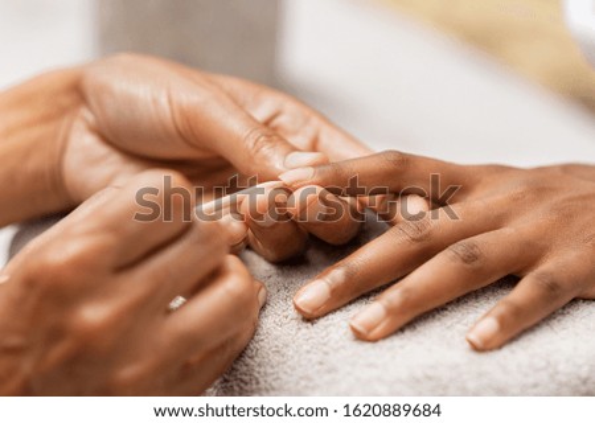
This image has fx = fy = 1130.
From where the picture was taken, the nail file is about 540 mm away.
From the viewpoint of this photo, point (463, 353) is 494 mm away.
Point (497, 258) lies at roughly 532 mm from the camera.
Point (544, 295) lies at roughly 516 mm from the camera.
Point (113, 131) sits 675 mm from the camera.
